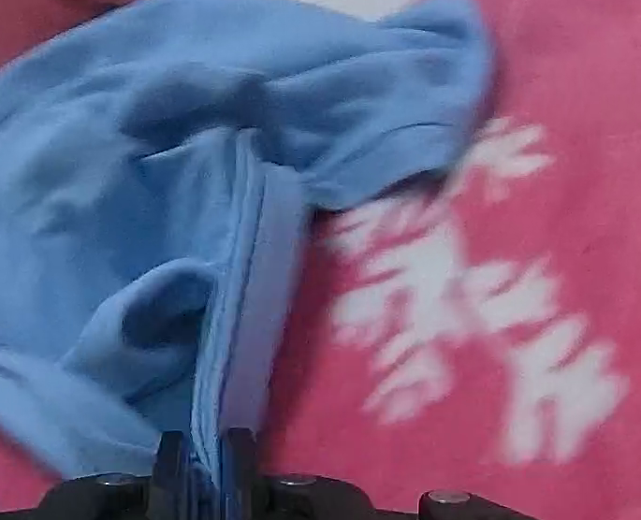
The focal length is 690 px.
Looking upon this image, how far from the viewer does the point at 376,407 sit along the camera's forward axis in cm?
16.4

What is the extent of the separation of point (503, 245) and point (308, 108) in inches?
2.86

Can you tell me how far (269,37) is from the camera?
22.4 cm

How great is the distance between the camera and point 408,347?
0.171m

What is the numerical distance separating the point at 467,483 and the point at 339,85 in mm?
123

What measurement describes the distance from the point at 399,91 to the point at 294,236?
0.061 m

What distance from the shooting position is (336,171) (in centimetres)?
20.8

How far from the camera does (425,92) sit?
0.703 ft

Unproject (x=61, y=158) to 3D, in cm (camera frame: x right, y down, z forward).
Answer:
(-7.5, -3.0, 19.3)

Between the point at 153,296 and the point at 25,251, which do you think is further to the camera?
the point at 25,251

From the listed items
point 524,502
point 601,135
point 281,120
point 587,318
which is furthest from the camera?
point 281,120

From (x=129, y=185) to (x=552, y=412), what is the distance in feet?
0.420

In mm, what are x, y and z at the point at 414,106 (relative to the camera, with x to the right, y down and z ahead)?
(30, -47, 213)

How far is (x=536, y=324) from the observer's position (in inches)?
5.99

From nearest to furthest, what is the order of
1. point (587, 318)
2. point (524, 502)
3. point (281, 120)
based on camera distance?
point (524, 502) < point (587, 318) < point (281, 120)

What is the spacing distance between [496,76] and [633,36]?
0.051 meters

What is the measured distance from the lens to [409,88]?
0.212 m

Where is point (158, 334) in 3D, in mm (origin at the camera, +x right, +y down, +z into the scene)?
(-40, 18, 169)

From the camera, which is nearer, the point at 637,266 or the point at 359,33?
the point at 637,266

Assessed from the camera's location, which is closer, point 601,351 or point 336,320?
point 601,351

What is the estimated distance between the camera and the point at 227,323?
6.25 inches

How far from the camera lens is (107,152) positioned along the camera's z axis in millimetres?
193
